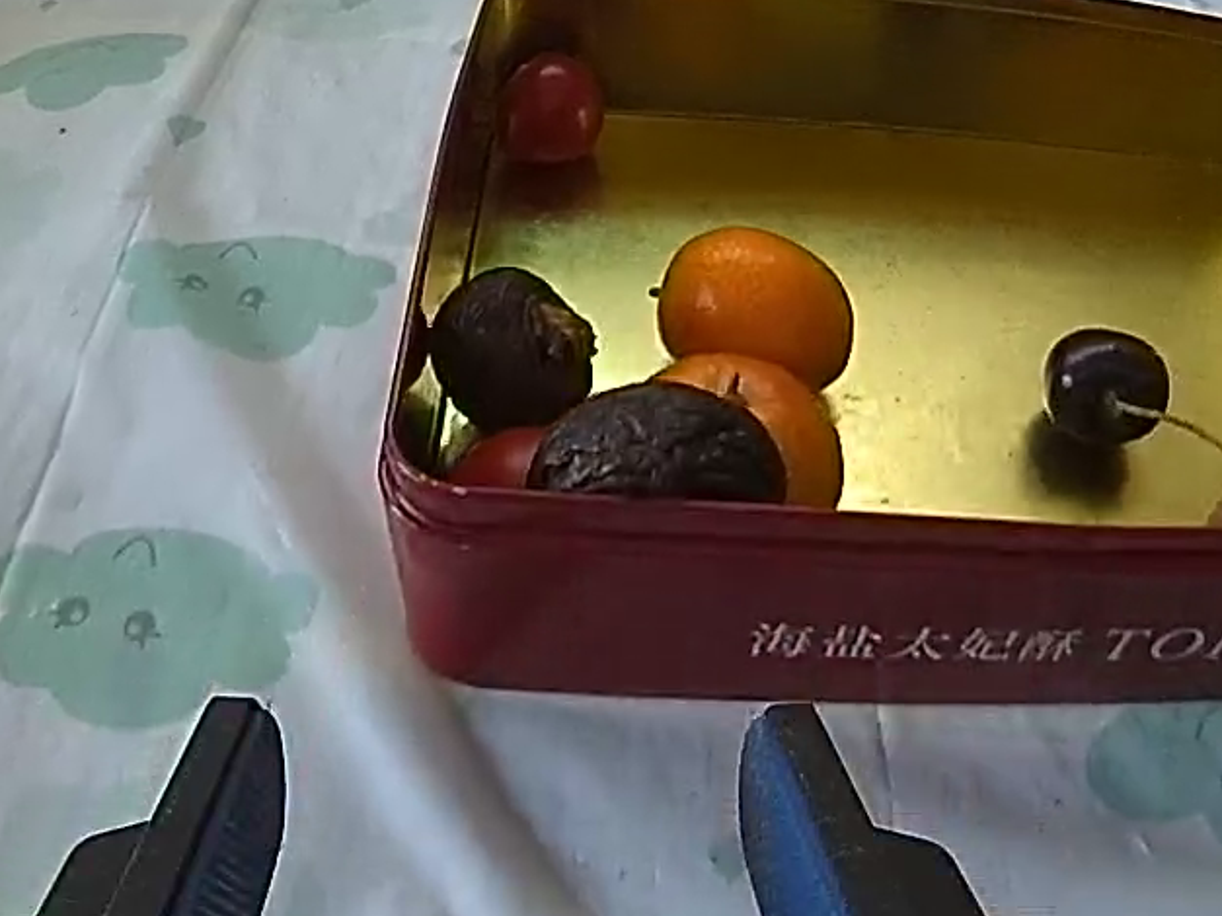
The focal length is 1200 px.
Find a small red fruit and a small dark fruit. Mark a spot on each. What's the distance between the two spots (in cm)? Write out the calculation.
Small red fruit: at (548, 104), depth ≈ 29.3 cm
Small dark fruit: at (515, 351), depth ≈ 22.4 cm
Offset in the image plane ≈ 6.7 cm
Depth offset = 29.3 − 22.4 = 6.9 cm
Straight-line distance = √(offset in the image plane² + depth offset²) = √(6.7² + 6.9²) = 9.6 cm
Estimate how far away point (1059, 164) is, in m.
0.305
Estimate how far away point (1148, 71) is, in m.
0.287
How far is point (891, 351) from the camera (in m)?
0.259
